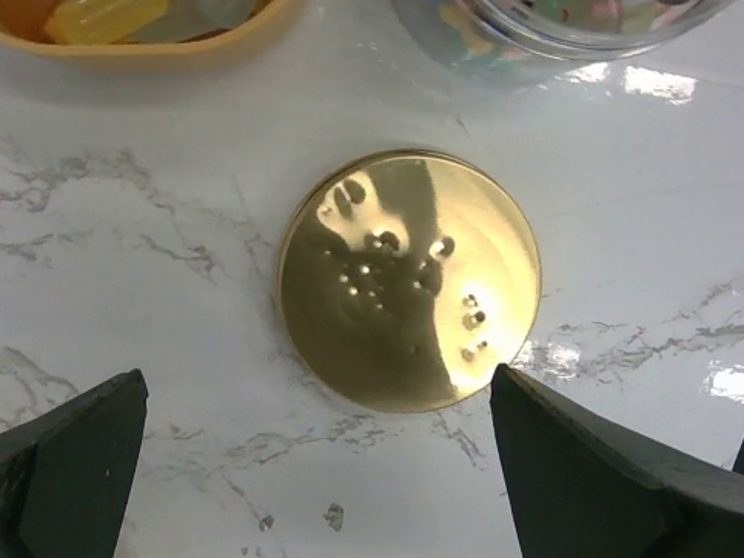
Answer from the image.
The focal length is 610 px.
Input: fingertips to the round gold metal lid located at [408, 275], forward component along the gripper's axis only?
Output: 5 centimetres
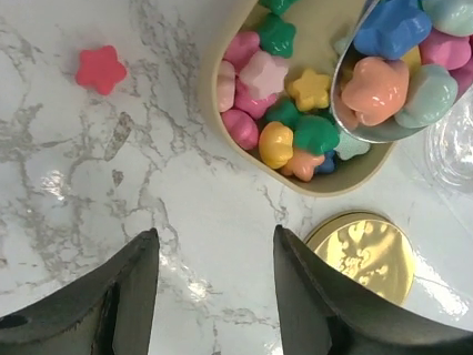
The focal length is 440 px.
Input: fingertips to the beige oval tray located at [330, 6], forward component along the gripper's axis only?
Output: 15 centimetres
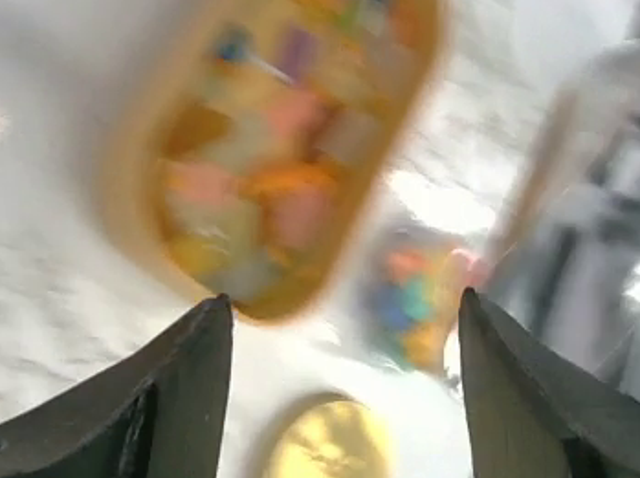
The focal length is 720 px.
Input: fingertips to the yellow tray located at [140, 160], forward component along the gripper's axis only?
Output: 9 centimetres
